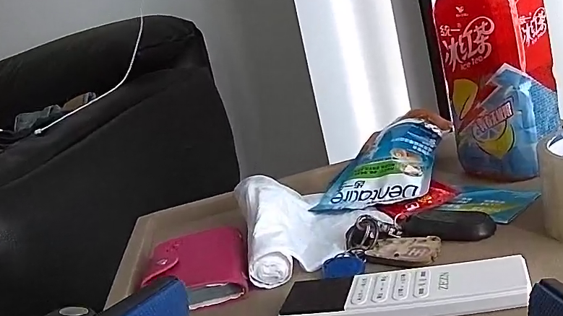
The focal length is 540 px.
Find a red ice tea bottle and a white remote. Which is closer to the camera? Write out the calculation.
Red ice tea bottle: at (495, 59), depth: about 40.8 cm
White remote: at (409, 291), depth: about 28.2 cm
Comparison: 28.2 < 40.8
Closer to the camera: white remote
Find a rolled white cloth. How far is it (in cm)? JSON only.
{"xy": [272, 237], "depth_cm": 36.0}
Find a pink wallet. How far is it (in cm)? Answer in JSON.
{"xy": [199, 262], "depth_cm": 36.3}
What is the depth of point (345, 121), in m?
1.176
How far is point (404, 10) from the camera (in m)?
1.090
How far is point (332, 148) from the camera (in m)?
1.196
